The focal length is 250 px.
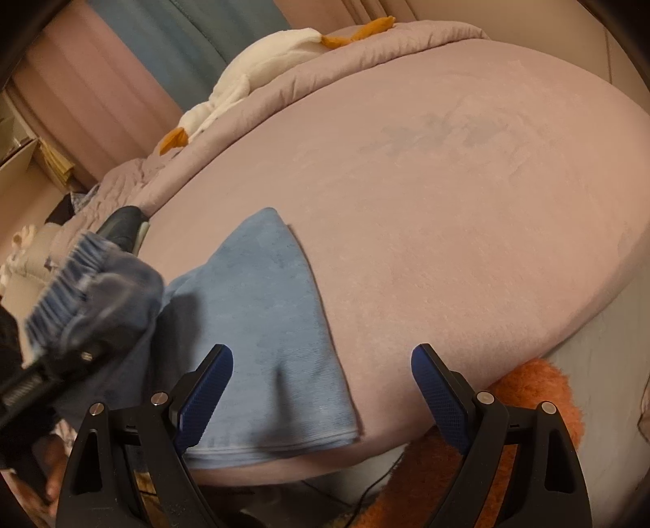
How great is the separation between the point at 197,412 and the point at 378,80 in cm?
56.2

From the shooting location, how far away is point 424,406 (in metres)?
0.112

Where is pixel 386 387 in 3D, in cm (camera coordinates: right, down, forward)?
(3.4, 6.0, 12.5)

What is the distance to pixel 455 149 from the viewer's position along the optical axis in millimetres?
188

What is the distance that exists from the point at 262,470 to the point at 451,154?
29.5cm

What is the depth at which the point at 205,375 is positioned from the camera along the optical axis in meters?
0.082

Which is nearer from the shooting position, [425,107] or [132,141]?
[425,107]

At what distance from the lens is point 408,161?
20.8cm

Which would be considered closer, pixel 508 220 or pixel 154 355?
pixel 508 220

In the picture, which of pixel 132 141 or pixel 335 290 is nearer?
pixel 335 290

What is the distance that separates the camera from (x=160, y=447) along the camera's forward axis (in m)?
0.044

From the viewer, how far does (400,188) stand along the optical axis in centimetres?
19.4

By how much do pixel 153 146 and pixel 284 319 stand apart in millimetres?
1612

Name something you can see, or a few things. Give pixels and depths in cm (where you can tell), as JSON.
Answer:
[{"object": "orange fuzzy rug", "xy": [424, 484]}, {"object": "lifted waistband", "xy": [81, 284]}, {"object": "jeans", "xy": [264, 325], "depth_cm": 18.1}]

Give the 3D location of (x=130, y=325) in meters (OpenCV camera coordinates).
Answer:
(-0.136, 0.032, 0.134)

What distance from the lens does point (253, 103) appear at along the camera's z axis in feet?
1.705

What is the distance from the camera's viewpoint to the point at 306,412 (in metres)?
0.133

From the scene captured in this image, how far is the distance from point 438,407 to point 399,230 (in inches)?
4.97
